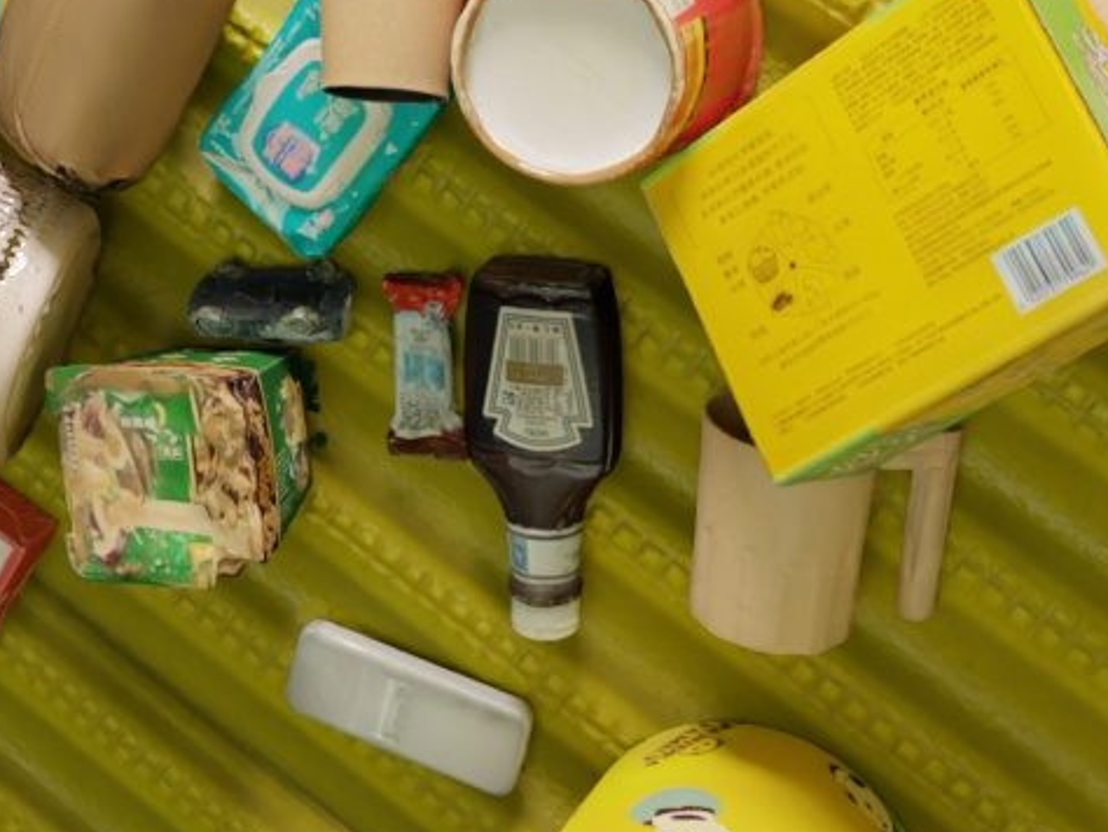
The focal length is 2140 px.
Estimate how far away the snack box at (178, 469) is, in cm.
112.9
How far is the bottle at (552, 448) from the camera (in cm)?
108.8
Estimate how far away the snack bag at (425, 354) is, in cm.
111.2
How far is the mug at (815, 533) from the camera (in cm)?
102.9
